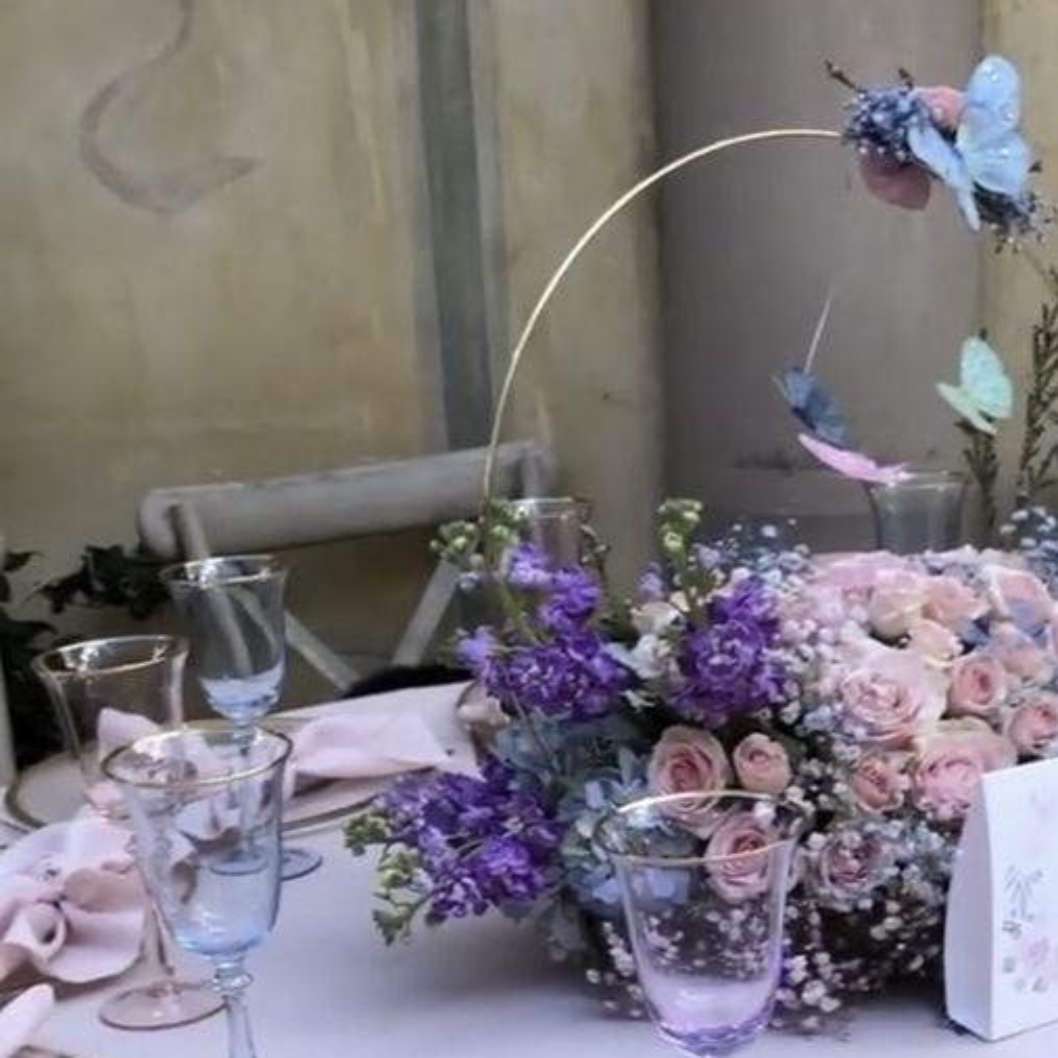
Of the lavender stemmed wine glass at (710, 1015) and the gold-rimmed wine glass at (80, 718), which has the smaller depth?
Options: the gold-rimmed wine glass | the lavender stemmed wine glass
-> the lavender stemmed wine glass
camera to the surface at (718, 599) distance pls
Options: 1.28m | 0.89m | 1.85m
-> 1.28m
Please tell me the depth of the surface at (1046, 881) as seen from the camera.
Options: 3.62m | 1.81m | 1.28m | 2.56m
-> 1.28m
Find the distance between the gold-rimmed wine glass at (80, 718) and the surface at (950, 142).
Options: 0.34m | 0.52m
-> 0.52m
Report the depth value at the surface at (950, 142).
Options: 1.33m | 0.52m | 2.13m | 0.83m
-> 1.33m
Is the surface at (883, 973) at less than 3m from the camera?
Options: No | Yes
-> Yes
